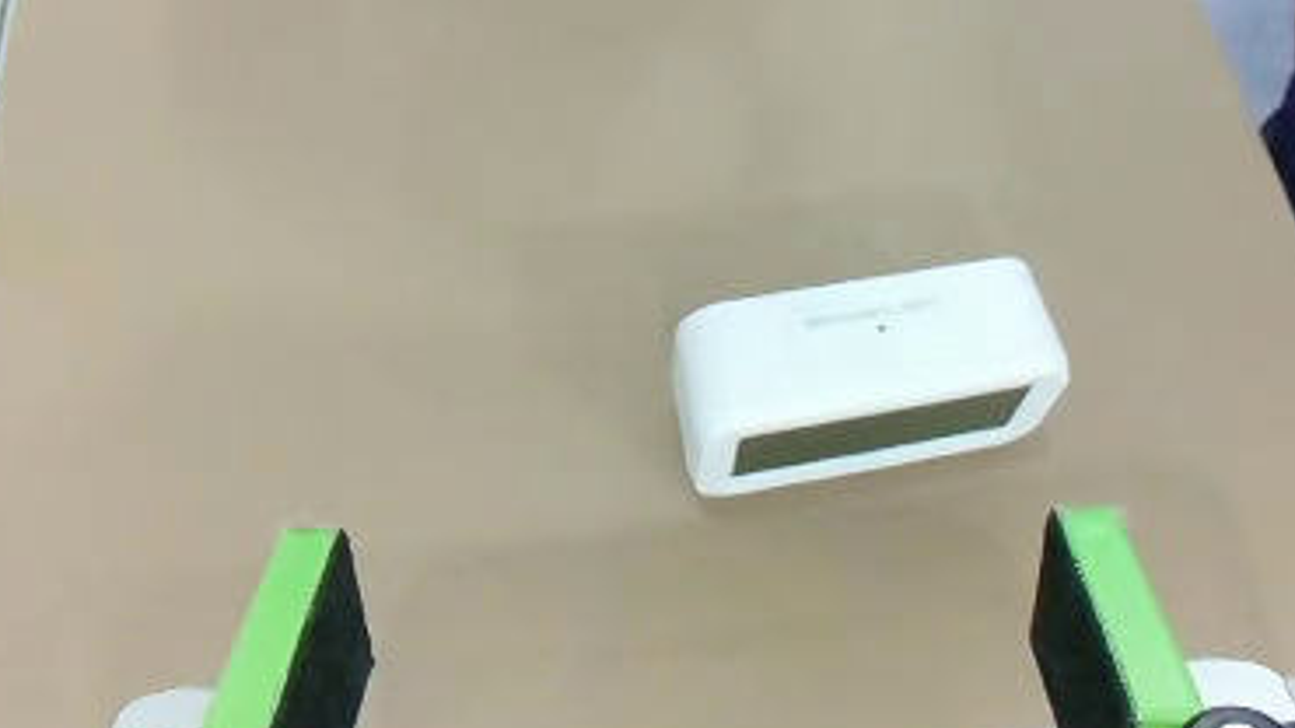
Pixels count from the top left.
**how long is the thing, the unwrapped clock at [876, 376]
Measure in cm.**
13.6 cm.

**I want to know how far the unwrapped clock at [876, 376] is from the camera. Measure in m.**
0.423 m.

